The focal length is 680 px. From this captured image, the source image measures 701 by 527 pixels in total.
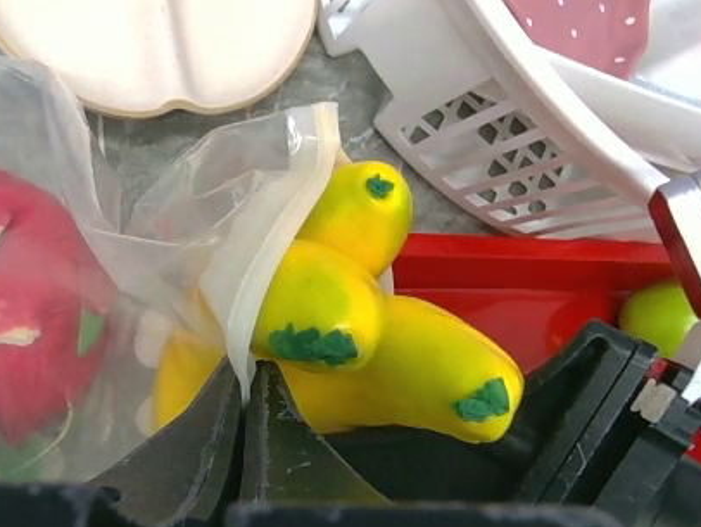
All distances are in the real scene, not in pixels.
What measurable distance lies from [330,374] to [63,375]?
14.7 centimetres

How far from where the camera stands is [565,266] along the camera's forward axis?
0.452 metres

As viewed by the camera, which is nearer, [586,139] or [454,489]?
[454,489]

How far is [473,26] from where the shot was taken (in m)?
0.338

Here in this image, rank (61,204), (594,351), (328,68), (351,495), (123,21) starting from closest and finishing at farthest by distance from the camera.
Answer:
1. (351,495)
2. (594,351)
3. (61,204)
4. (123,21)
5. (328,68)

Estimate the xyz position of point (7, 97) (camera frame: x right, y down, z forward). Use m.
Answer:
(-0.181, -0.088, 0.343)

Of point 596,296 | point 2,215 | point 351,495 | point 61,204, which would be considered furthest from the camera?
point 596,296

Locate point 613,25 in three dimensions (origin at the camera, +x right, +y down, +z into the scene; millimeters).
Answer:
(200, -182, 545)

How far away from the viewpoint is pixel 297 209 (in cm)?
15.4

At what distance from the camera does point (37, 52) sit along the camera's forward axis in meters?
0.342

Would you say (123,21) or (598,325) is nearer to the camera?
(598,325)

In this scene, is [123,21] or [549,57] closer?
[549,57]

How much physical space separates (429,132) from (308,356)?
0.304m

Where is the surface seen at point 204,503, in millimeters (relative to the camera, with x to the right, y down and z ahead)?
(-16, 26, 70)

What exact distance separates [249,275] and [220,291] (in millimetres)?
10

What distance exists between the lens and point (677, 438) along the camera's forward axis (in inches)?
6.46

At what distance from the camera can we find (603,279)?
501 mm

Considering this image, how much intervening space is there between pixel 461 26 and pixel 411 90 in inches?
2.71

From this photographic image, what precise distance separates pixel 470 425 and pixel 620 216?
317mm

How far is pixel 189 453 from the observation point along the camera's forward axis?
8.7 cm

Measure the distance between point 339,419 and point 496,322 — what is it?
331 mm

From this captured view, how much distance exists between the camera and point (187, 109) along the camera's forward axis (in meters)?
0.371

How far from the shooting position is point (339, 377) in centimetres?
16.7
